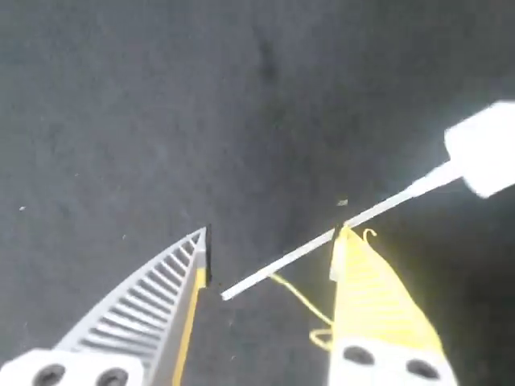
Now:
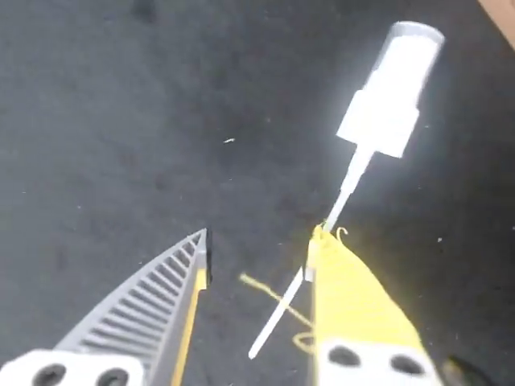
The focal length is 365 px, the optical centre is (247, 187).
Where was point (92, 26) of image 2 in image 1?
[215, 78]
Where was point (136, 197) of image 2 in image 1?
[231, 250]
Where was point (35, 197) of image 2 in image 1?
[130, 239]
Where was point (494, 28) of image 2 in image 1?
out of view
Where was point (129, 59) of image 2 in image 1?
[247, 110]
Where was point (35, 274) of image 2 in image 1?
hidden
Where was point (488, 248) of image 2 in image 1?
out of view
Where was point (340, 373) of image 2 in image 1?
on the gripper
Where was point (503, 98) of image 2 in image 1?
out of view
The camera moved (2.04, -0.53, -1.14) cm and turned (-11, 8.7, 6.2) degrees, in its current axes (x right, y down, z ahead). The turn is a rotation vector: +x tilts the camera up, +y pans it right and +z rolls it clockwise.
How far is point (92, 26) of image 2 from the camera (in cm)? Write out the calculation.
In image 1: (215, 78)
Lens distortion: small
With the camera's turn undone = (215, 78) rotated by (11, -8.7, -6.2) degrees = (136, -1)
Parallax in x = 136 - 92 = 44 px
Pixels from centre = 136 - 247 = -111 px
Depth = (focal length * move right - pixels from centre * move ahead) / parallax = (365 * 2.04 - (-111) * (-1.14)) / 44 = (744.6 - 126.54) / 44 = 618.06 / 44 = 14.0 cm
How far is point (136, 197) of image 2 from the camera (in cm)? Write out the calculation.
In image 1: (231, 250)
Lens distortion: small
With the camera's turn undone = (231, 250) rotated by (11, -8.7, -6.2) degrees = (178, 184)
Parallax in x = 178 - 136 = 42 px
Pixels from centre = 178 - 247 = -69 px
Depth = (focal length * move right - pixels from centre * move ahead) / parallax = (365 * 2.04 - (-69) * (-1.14)) / 42 = (744.6 - 78.66) / 42 = 665.94 / 42 = 15.9 cm
